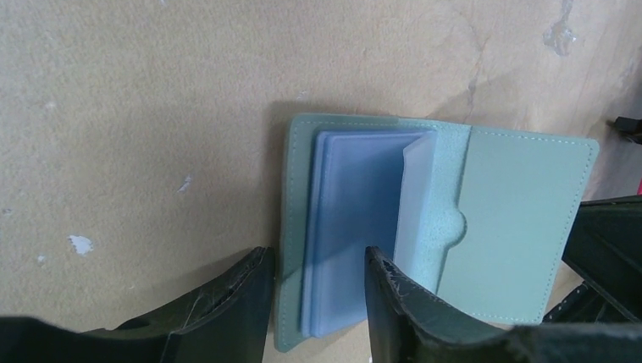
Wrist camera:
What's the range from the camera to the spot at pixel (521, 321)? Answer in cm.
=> Looks like 18.7 centimetres.
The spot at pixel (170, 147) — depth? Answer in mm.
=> That's 125 millimetres.
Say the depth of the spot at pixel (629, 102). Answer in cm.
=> 29.4 centimetres, roughly.
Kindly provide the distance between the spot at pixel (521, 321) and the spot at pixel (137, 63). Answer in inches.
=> The distance is about 8.3 inches.
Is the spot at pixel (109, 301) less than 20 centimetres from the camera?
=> Yes.
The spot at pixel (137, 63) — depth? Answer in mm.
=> Roughly 114 millimetres from the viewpoint.
